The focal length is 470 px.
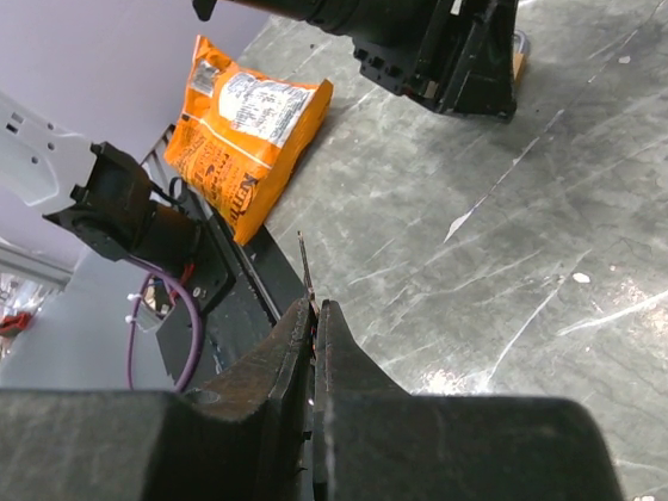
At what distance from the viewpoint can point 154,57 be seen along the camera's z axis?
661mm

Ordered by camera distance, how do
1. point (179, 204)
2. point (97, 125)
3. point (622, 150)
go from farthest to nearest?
1. point (97, 125)
2. point (179, 204)
3. point (622, 150)

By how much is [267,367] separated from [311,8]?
0.644 feet

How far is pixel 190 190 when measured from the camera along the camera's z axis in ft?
1.900

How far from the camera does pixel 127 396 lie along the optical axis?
0.034 metres

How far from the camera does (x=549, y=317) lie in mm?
249

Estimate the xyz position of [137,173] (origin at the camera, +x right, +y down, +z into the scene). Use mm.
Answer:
(-186, -73, 442)

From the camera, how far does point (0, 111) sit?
34.8cm

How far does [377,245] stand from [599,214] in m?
0.149

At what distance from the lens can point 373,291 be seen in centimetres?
33.5

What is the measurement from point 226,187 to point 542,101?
29.8 centimetres

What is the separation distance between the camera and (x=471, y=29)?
242 mm

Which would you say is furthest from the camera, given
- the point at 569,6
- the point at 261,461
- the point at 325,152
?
the point at 325,152

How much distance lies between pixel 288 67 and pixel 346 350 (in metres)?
0.528

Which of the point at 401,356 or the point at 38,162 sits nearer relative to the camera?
the point at 401,356

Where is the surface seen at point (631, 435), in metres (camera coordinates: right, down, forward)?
(0.131, 0.082, 0.205)

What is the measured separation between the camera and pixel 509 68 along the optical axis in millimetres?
289

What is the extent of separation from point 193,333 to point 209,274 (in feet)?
0.203

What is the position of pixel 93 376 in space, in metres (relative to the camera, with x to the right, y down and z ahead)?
(-0.286, 0.150, 0.554)

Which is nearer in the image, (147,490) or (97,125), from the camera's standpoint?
(147,490)

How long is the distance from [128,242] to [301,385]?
396 millimetres

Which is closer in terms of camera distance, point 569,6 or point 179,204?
point 569,6

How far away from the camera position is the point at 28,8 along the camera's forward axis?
0.572 m
